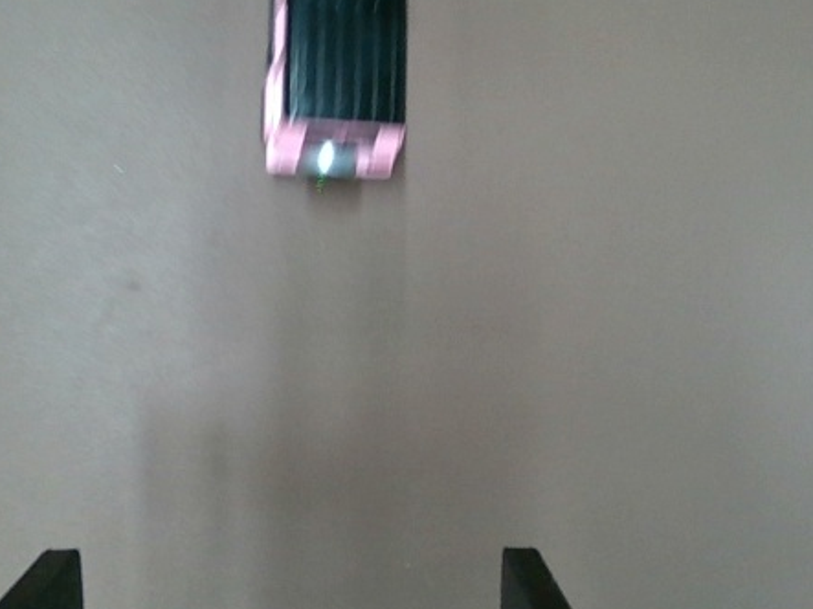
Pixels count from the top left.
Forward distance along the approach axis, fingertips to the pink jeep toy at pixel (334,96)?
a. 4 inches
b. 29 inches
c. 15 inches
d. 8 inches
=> a
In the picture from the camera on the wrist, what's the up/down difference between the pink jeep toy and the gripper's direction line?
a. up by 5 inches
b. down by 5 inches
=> a
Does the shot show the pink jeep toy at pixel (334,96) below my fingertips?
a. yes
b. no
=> b
